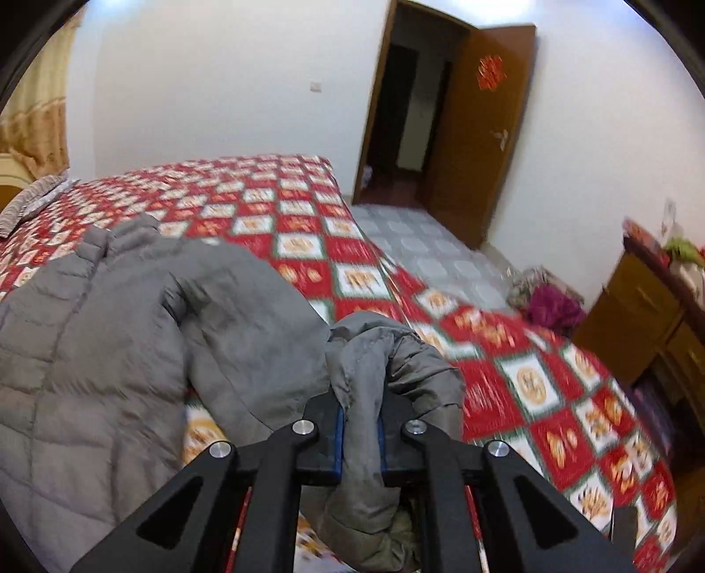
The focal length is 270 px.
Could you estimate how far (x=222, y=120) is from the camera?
1.433m

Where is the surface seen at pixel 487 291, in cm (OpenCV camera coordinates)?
(83.7, -8.1, 158.3)

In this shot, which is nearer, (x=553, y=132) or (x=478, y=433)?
(x=478, y=433)

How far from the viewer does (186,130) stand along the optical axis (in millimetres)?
1383

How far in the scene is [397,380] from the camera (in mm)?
108

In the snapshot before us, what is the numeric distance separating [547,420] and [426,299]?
253 millimetres

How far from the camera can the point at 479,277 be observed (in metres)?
1.698

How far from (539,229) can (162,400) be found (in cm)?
196.5

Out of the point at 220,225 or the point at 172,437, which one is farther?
the point at 220,225

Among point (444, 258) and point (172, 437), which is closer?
point (172, 437)

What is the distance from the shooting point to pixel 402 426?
0.247ft

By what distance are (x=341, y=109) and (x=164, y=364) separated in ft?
6.723

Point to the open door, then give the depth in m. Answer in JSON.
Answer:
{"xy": [480, 132], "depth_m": 1.741}

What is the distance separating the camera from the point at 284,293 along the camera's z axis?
31.2 cm

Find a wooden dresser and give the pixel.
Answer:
[651, 318]

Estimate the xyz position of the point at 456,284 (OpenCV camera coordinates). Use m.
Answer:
(0.613, -0.121, 1.580)

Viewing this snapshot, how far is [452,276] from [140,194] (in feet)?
5.503

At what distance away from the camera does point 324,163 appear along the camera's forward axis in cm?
96.4

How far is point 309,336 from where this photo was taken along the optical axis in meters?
0.279
